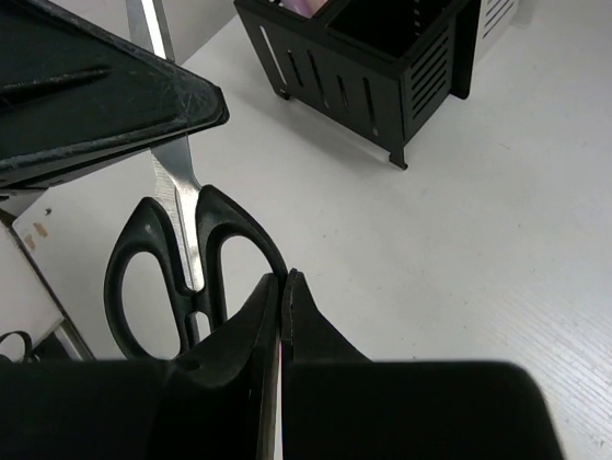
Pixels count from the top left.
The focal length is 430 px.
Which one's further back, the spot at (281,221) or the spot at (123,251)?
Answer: spot at (281,221)
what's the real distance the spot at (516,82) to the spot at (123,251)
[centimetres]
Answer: 42.5
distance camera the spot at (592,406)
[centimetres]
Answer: 31.3
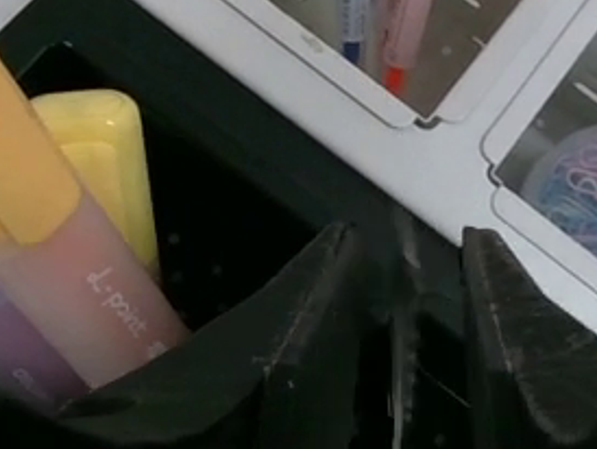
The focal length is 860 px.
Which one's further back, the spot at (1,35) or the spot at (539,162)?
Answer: spot at (539,162)
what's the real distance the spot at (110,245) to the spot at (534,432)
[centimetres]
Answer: 12.5
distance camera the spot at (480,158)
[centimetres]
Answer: 18.8
